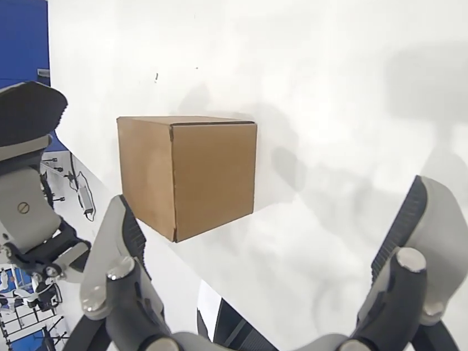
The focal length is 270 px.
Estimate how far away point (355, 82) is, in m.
0.167
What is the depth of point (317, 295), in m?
0.211
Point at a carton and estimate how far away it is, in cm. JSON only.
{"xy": [187, 175], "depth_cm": 17.8}
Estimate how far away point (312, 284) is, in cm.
21.3
